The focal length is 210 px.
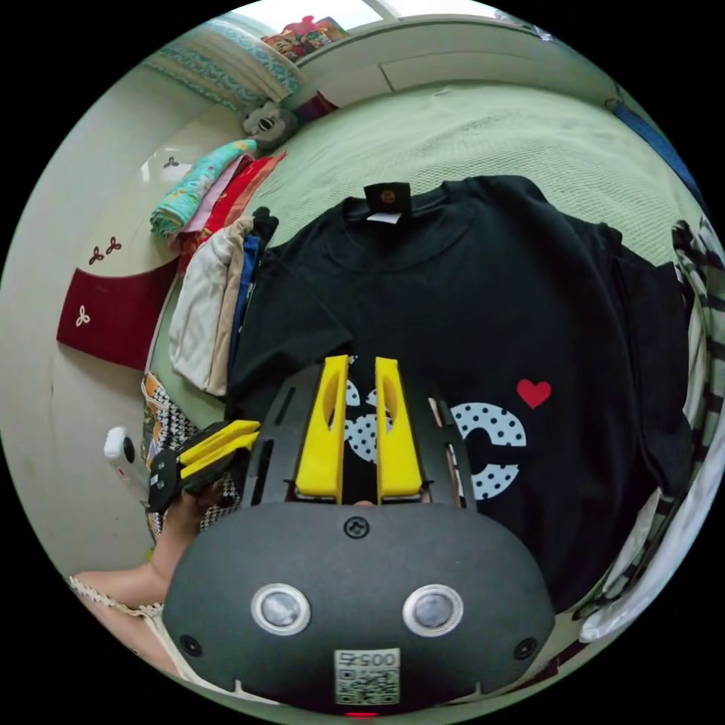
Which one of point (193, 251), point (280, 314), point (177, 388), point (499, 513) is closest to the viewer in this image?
point (499, 513)

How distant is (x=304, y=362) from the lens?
272 mm

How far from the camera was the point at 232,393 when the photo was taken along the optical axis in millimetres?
338

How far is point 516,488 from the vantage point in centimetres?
13.3

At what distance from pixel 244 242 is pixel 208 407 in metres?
0.384

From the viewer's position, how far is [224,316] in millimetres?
341

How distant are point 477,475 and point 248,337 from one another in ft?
1.296

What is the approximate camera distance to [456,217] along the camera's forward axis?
20.7 centimetres

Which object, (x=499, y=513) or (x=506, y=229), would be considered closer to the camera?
(x=499, y=513)

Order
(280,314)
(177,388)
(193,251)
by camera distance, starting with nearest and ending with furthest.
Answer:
(280,314) < (177,388) < (193,251)

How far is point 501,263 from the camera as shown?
0.174 meters

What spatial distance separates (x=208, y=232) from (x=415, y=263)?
908 millimetres

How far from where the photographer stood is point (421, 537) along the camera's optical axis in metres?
0.042

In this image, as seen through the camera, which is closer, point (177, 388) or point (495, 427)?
point (495, 427)

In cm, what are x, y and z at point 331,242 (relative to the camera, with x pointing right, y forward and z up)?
(-5.3, 30.1, 19.8)

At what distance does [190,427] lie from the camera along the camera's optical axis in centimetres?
65.6

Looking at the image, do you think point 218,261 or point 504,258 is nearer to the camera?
point 504,258

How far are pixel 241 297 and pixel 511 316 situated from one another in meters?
0.425

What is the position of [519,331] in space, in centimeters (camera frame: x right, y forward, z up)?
(13.8, 15.8, 3.2)

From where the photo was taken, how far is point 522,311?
158 millimetres

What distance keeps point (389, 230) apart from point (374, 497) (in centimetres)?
32.8

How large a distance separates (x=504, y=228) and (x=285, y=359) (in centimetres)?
32.6

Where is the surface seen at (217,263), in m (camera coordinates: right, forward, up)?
(-0.286, 0.323, 0.202)
